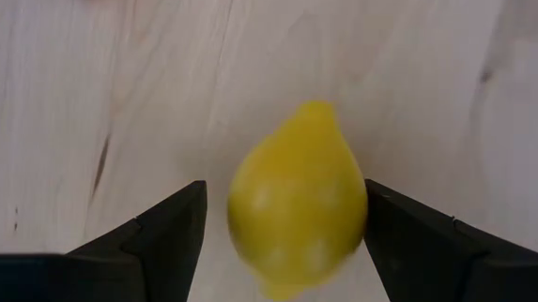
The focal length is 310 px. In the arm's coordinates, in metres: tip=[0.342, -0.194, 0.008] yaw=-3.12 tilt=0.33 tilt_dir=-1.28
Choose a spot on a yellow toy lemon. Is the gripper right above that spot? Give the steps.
Yellow toy lemon: pixel (298, 202)
Going straight down, the gripper lands at: (274, 193)
Gap right in the image ~ 0.007 m
Gap up in the image ~ 0.004 m
Image right, in the arm's axes = (cos(yaw), sin(yaw)) = (cos(-3.12), sin(-3.12)) = (-1.000, -0.022)
Image up, in the arm's axes = (-sin(yaw), cos(yaw)) = (0.022, -1.000)
Move = gap right * image right + gap up * image up = 0.007 * (-1.000, -0.022) + 0.004 * (0.022, -1.000) = (-0.007, -0.004) m
New position = tip + move = (0.342, -0.194) + (-0.007, -0.004) = (0.335, -0.198) m
Distance to move = sqrt((-0.007)**2 + (-0.004)**2) = 0.008 m
Lined up (within 0.02 m)? 0.008 < 0.02, so yes
